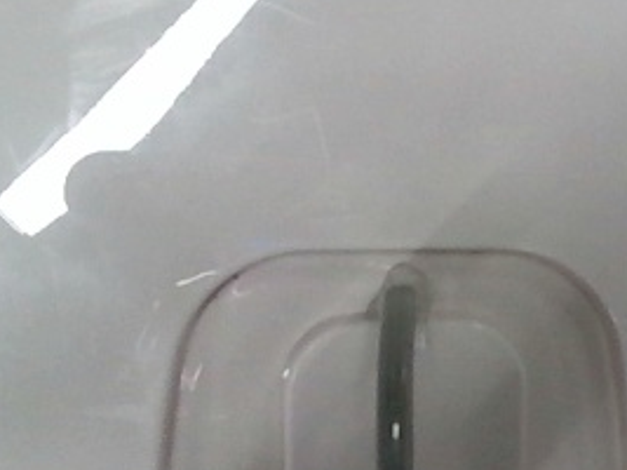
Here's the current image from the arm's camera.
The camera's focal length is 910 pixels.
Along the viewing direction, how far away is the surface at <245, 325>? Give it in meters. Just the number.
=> 0.184
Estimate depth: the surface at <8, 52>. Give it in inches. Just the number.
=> 6.7
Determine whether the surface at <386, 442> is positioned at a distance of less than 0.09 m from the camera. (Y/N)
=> N
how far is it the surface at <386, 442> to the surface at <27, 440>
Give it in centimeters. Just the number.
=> 6.8
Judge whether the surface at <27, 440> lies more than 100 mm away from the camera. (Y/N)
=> Y
